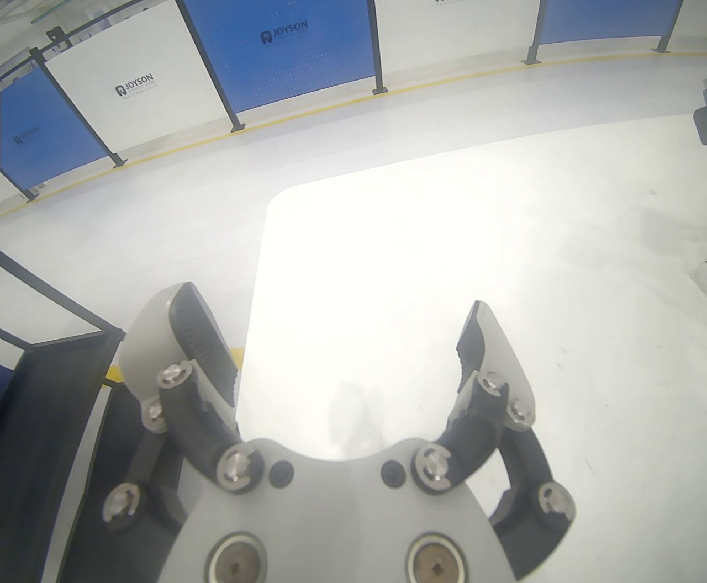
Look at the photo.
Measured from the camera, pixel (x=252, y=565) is 4.5 centimetres away.
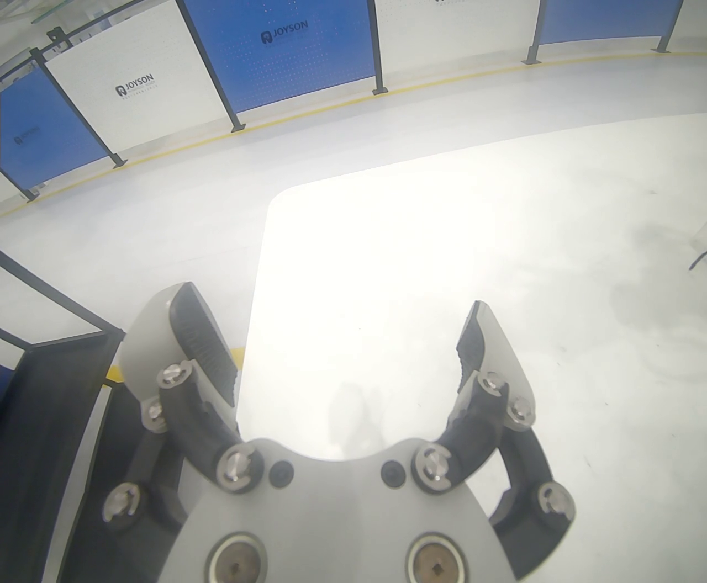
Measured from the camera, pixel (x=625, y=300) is 23.6 centimetres away.
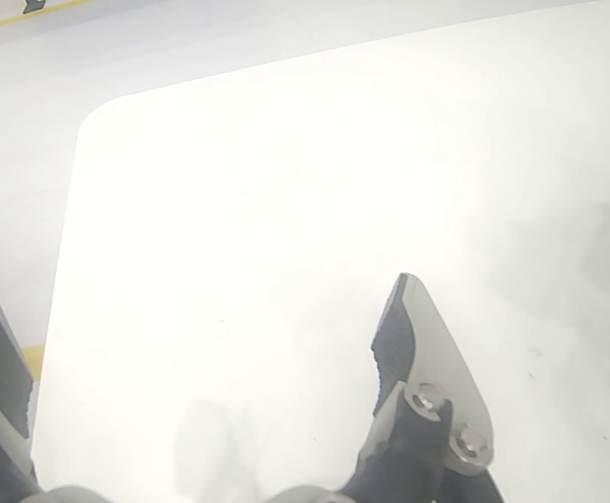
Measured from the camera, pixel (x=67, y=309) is 27.3 centimetres away.
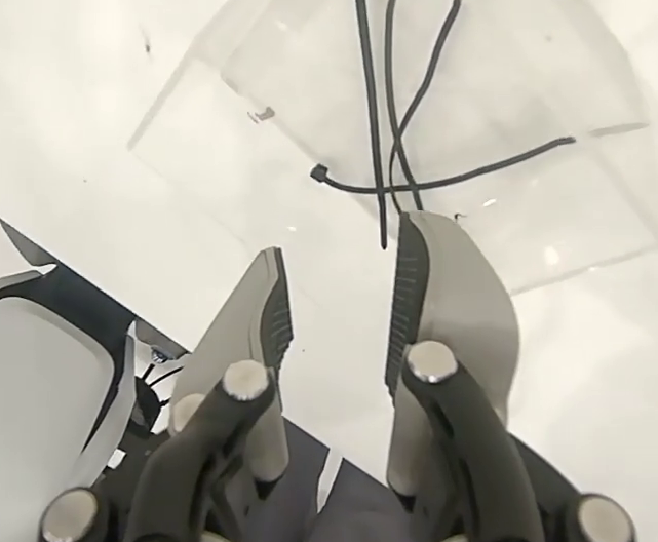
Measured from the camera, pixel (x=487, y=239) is 16.1 centimetres away.
